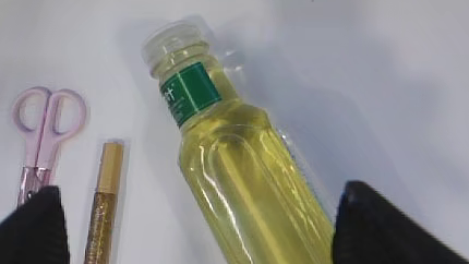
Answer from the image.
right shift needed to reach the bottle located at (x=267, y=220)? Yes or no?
yes
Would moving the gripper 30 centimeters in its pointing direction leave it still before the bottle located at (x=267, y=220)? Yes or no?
no
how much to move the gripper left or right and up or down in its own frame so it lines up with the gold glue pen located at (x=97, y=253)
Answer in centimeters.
left: 6.0 centimeters, down: 16.1 centimeters
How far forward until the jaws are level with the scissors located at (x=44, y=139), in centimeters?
roughly 22.0 centimeters
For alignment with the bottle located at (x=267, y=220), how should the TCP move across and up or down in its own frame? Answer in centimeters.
right: 3.9 centimeters, down: 10.8 centimeters
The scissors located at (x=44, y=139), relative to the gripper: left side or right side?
left
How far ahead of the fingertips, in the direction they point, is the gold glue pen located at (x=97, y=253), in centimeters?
roughly 16.5 centimeters
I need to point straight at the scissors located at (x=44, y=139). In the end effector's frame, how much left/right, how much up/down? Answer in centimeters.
left: 10.1 centimeters, down: 11.0 centimeters
